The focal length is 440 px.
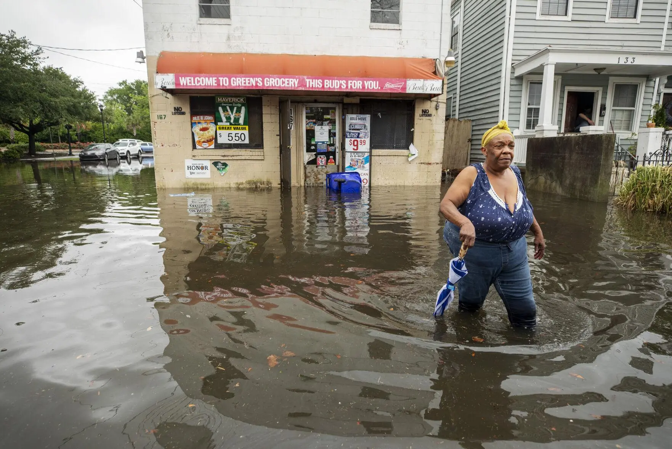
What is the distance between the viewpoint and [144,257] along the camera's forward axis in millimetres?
5691

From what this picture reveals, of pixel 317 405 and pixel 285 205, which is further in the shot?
pixel 285 205

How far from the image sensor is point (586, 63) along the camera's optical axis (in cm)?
1343

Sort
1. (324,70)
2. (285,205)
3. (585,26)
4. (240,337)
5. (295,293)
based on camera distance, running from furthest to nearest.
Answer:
(585,26)
(324,70)
(285,205)
(295,293)
(240,337)

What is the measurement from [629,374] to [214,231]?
5957 millimetres

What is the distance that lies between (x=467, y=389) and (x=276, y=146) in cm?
1144

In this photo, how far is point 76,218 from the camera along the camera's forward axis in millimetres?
8531

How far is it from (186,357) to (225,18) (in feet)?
38.5

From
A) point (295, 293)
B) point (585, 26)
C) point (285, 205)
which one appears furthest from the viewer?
point (585, 26)

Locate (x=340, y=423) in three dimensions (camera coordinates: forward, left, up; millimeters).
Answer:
(2424, -23, -1109)

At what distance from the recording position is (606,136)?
10.1 m

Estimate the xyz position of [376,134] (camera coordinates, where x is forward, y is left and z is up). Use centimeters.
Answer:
(1385, -129, 286)

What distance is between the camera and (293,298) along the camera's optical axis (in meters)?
4.30

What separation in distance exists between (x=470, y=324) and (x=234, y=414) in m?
2.12

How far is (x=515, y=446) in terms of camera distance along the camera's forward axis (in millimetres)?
2242

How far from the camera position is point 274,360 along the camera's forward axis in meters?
3.09

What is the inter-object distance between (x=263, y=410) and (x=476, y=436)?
1196 mm

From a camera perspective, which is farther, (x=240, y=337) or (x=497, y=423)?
(x=240, y=337)

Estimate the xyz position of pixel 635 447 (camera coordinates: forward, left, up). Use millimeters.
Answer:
(2215, -1525, -1134)

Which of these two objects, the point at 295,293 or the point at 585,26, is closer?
the point at 295,293

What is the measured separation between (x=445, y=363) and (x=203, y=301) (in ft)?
7.69

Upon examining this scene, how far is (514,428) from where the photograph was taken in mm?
2379

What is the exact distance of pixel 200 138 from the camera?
42.6ft
